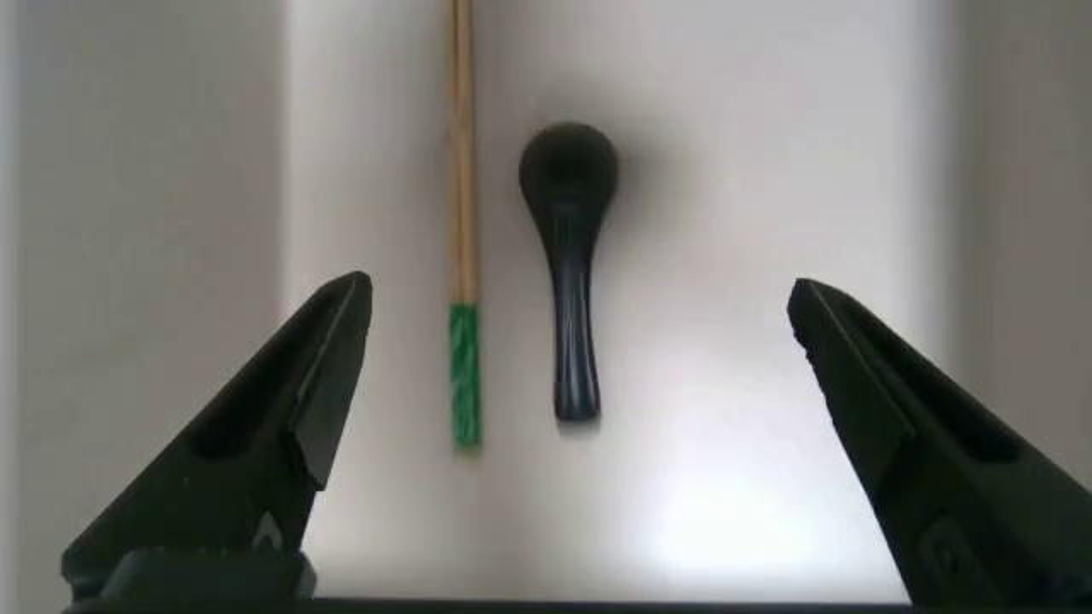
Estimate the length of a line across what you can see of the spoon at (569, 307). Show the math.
Actual span ≈ 14.3 cm
Endpoints: (569, 123), (569, 423)
Span in pixels = 423 − 123 = 300 px
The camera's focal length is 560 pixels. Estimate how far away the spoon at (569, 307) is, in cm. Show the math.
Depth = focal length × actual span ÷ span in pixels = 560 × 14.3 ÷ 300 = 26.7 cm
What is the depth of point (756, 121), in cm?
26.8
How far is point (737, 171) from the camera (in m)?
0.27
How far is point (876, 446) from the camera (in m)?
0.09
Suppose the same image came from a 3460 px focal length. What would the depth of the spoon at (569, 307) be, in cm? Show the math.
Depth = focal length × actual span ÷ span in pixels = 3460 × 14.3 ÷ 300 = 164.9 cm
